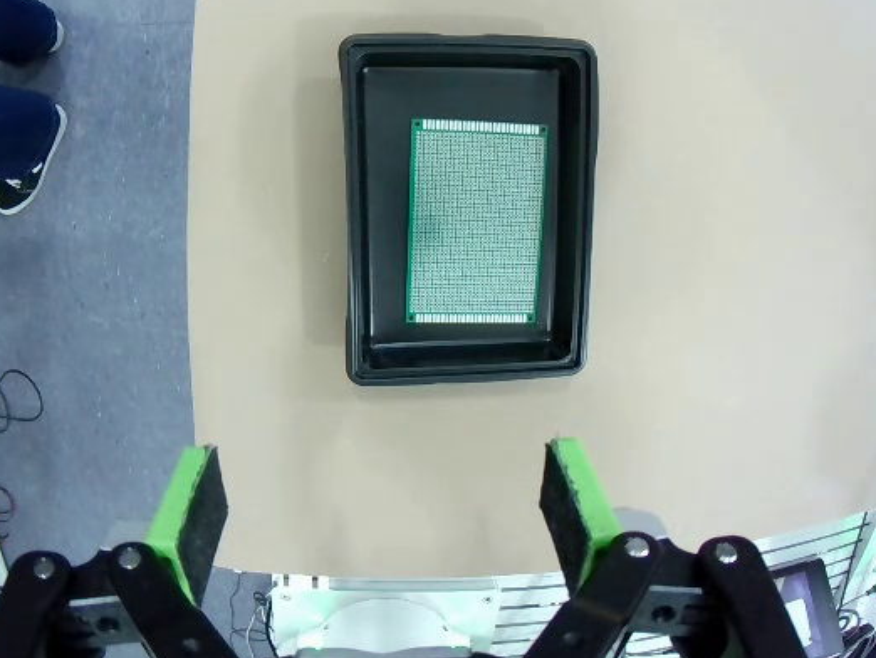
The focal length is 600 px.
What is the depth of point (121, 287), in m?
1.238
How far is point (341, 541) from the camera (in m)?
0.396
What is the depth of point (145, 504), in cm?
136.5
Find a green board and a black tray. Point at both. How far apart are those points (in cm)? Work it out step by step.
Green board: pixel (477, 177), depth ≈ 34.2 cm
Black tray: pixel (400, 78), depth ≈ 32.7 cm
Gap in the image plane ≈ 7.0 cm
Depth gap = 34.2 - 32.7 = 1.5 cm
Straight-line distance = √(gap in the image plane² + depth gap²) = √(7.0² + 1.5²) = 7.2 cm
